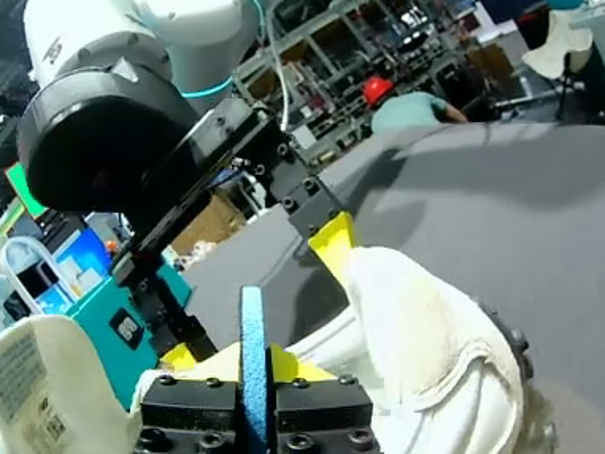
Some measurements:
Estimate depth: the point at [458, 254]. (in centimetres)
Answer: ~25.4 centimetres
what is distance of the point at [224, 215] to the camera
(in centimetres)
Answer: ~348.6 centimetres
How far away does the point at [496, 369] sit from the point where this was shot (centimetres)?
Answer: ~7.0 centimetres
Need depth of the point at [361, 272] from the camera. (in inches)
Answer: ~3.5 inches
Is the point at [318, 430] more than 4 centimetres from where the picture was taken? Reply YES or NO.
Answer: YES
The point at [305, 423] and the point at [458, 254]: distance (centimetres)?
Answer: ~22.3 centimetres
